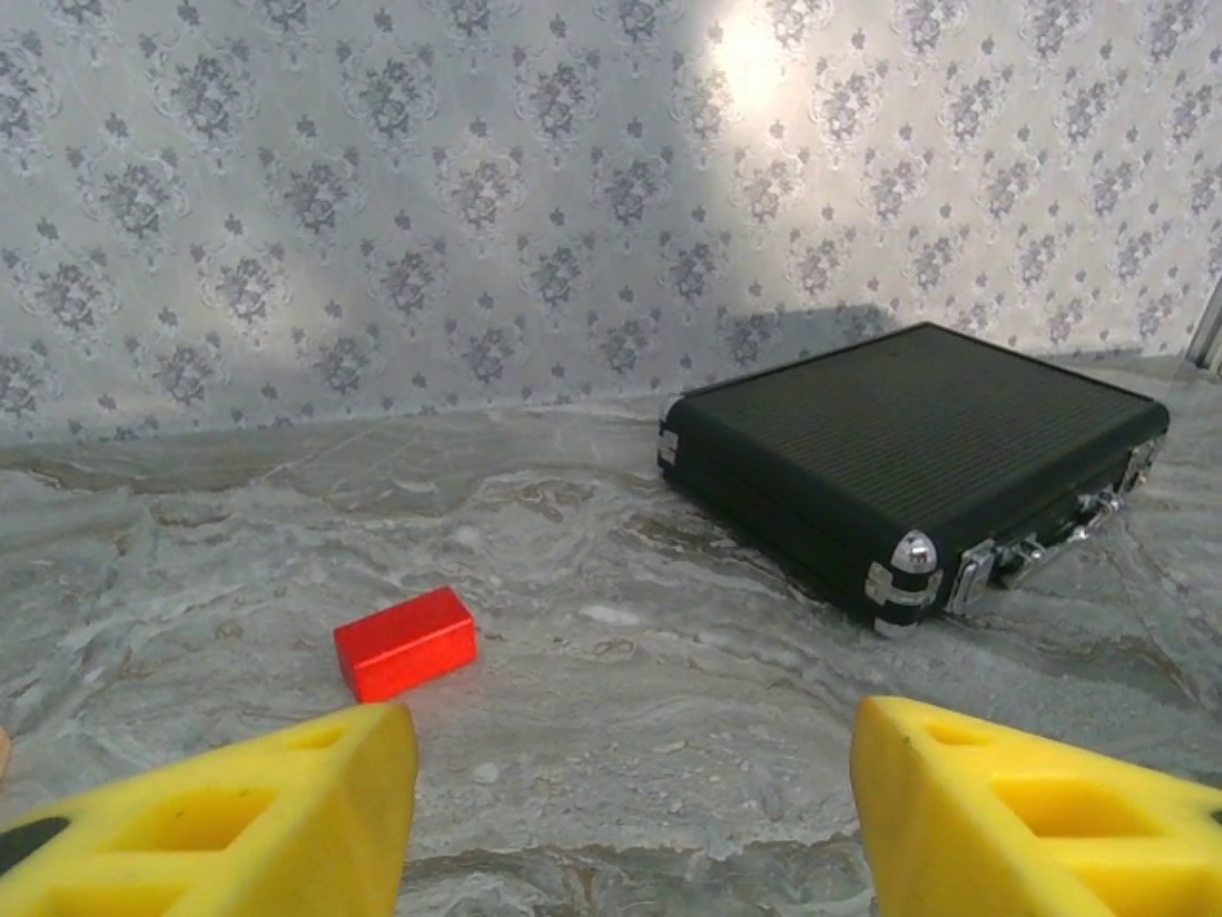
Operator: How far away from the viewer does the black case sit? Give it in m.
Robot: 0.425
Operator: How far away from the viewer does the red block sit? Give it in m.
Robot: 0.350
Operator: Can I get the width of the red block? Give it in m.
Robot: 0.039
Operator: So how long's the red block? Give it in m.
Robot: 0.062
